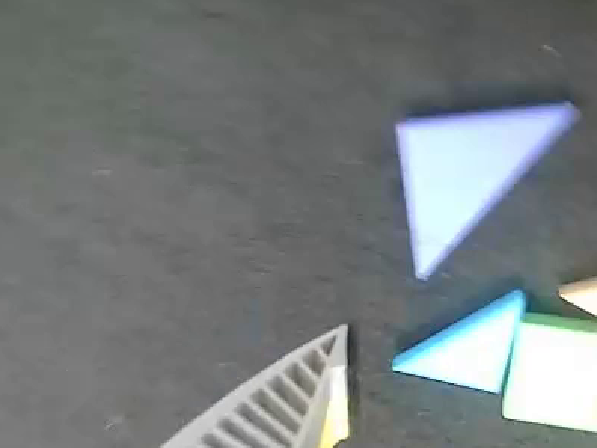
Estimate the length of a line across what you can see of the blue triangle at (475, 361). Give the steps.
True span ≈ 2.4 cm
Edge pixels: (455, 324), (491, 390)
Span in pixels = √((491 − 455)² + (390 − 324)²) = 75 px
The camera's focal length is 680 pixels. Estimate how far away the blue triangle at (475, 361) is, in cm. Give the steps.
Depth = focal length × true span / span in pixels = 680 × 2.4 / 75 = 21.8 cm
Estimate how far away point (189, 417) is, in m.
0.244
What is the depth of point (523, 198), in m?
0.198
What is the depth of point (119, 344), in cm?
23.7
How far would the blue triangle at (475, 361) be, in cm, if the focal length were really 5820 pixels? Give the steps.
Depth = focal length × true span / span in pixels = 5820 × 2.4 / 75 = 186.2 cm
